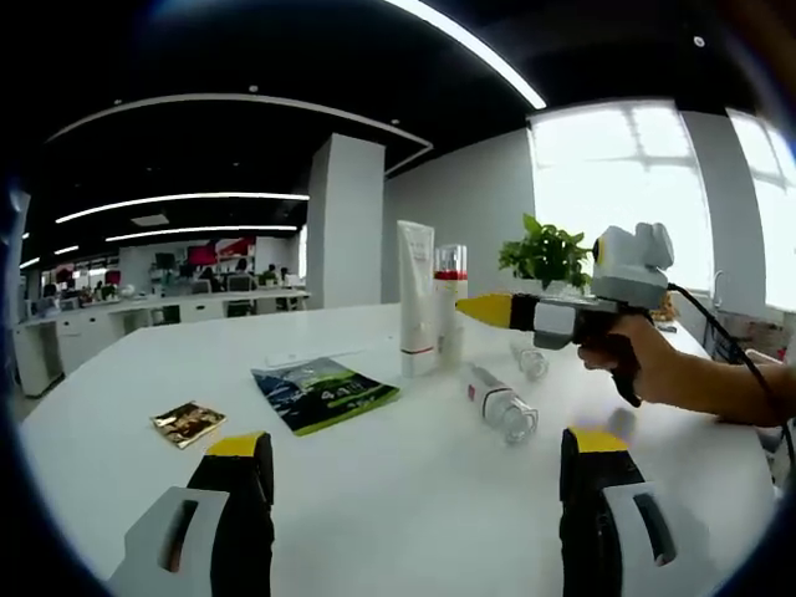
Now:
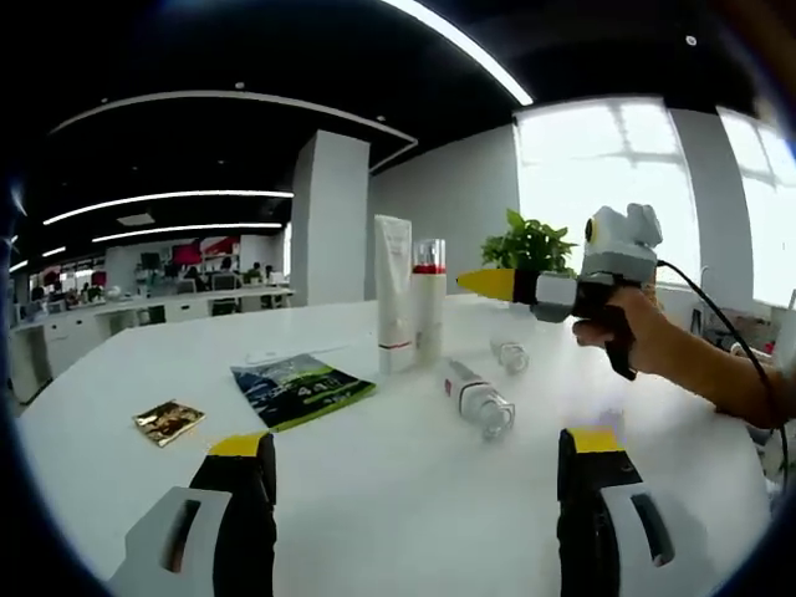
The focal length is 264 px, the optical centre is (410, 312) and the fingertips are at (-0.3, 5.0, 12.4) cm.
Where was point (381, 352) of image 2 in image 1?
[403, 357]
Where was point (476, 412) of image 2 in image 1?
[500, 417]
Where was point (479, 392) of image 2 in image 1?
[503, 398]
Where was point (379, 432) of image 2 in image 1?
[404, 435]
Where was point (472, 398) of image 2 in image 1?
[496, 404]
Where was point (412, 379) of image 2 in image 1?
[435, 383]
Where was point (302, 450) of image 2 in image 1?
[327, 454]
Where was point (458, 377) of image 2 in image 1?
[481, 383]
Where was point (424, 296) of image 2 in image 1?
[446, 301]
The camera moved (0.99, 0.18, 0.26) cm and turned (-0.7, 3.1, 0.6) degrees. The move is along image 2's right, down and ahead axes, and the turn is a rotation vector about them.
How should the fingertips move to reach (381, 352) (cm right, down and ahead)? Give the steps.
In image 1: (403, 357)
Lens distortion: small
Corrected for the turn = (403, 357) rotated by (0.7, -3.1, -0.6) degrees = (389, 354)
Parallax in x = 389 − 381 = 8 px, too small to triangulate
Depth by eye ≈ 31.2 cm
Right of the camera = (x − centre x) × depth / focal length = (381 − 410) × 31.2 / 264 = -3.4 cm
Down from the camera = (y − centre y) × depth / focal length = (352 − 312) × 31.2 / 264 = 4.7 cm
Offset = (right, down, depth) − fingertips = (-3.4, 4.7, 31.2) − (-0.3, 5.0, 12.4) = (-3.1, -0.3, 18.8) cm
Between the fingers? no
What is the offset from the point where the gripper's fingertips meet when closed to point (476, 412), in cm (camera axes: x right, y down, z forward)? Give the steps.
In image 1: (500, 417)
Lens distortion: small
Corrected for the turn = (500, 417) rotated by (0.7, -3.1, -0.6) degrees = (485, 411)
Parallax in x = 485 − 476 = 9 px, too small to triangulate
Depth by eye ≈ 19.3 cm
Right of the camera ≈ 5.2 cm
Down from the camera ≈ 7.8 cm
Offset = (right, down, depth) − fingertips = (5.2, 7.8, 19.3) − (-0.3, 5.0, 12.4) = (5.5, 2.8, 6.9) cm
Between the fingers? no
